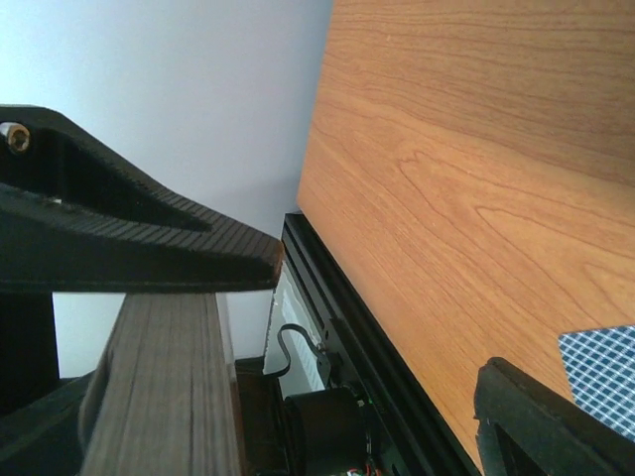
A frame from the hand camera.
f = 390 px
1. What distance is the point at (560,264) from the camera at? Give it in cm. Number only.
16.5
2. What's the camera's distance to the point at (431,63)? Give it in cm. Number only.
24.5
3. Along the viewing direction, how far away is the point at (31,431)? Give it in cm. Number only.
6.3
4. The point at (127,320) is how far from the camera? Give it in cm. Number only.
6.0
